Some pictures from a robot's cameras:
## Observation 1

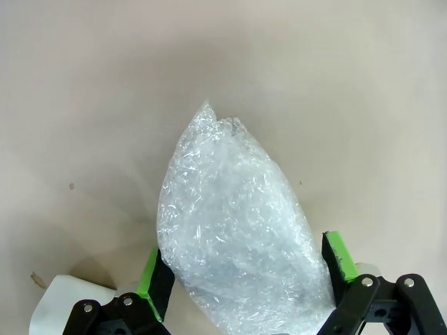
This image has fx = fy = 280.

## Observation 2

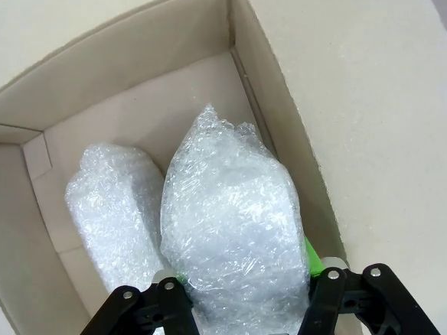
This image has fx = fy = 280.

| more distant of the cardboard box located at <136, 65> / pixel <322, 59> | cardboard box located at <136, 65> |
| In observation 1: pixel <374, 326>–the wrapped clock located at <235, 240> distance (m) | 0.24 |
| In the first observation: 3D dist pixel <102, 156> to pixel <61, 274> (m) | 0.10 |
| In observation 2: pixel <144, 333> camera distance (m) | 0.10 |
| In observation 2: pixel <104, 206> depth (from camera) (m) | 0.17 |
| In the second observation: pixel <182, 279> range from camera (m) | 0.11 |
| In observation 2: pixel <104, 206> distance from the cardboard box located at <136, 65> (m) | 0.11 |
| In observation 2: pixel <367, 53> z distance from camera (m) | 0.13 |
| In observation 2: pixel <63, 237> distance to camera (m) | 0.25 |
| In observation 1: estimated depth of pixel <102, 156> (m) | 0.16 |
